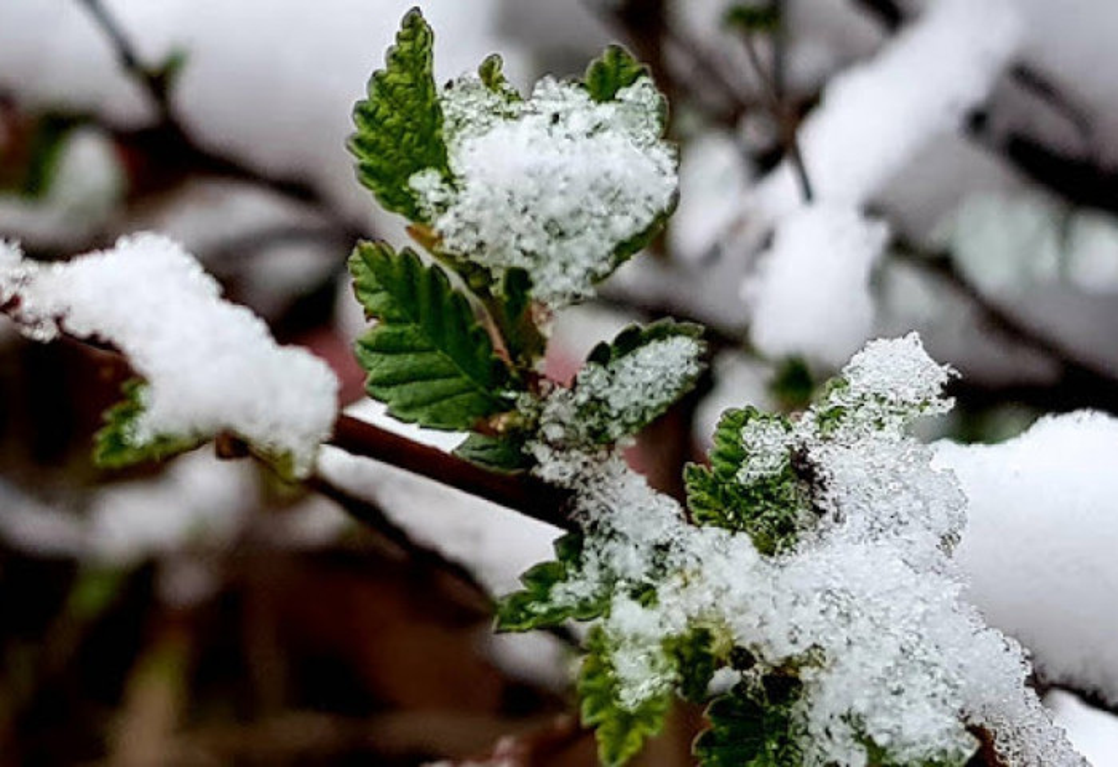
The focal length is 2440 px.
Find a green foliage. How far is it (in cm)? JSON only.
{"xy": [401, 120], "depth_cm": 20.5}
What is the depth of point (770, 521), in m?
0.20
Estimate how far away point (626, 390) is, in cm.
20.5
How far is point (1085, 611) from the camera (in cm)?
24.0
